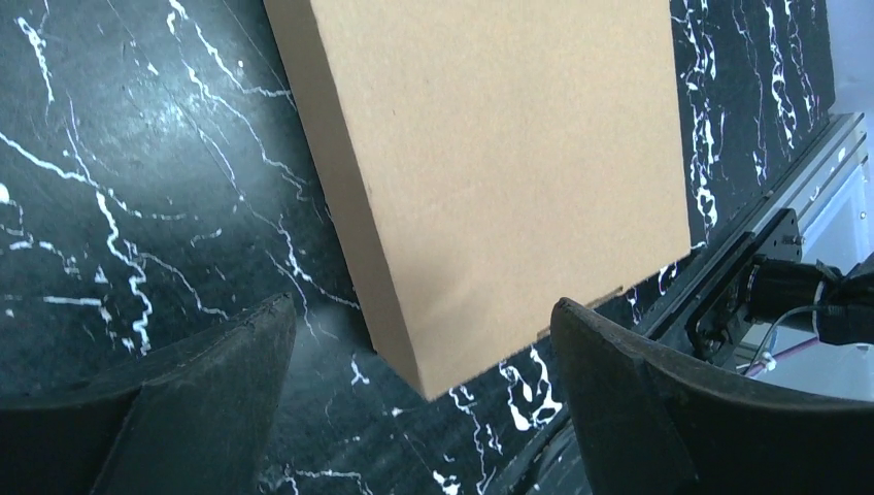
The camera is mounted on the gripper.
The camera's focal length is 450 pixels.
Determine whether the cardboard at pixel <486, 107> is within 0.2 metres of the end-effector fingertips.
Yes.
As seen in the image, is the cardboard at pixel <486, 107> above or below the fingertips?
Above.
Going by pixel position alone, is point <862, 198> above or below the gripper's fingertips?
Above.
